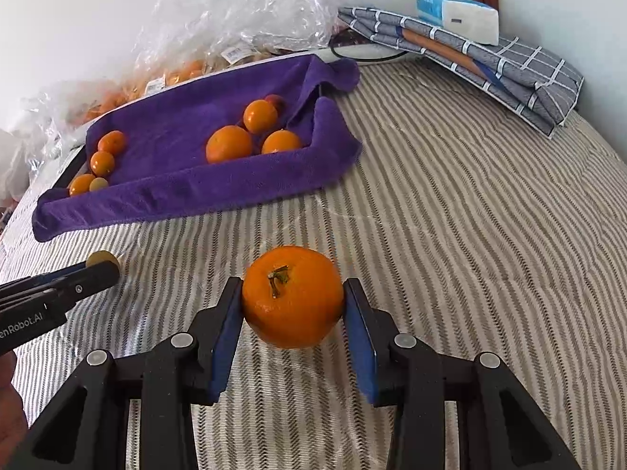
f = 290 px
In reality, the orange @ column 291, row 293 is 0.039 m wide.
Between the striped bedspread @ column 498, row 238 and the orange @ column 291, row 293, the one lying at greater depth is the striped bedspread.
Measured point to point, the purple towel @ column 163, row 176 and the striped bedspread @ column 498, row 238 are 0.238 m apart.
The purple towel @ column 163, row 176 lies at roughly 0.205 m from the camera.
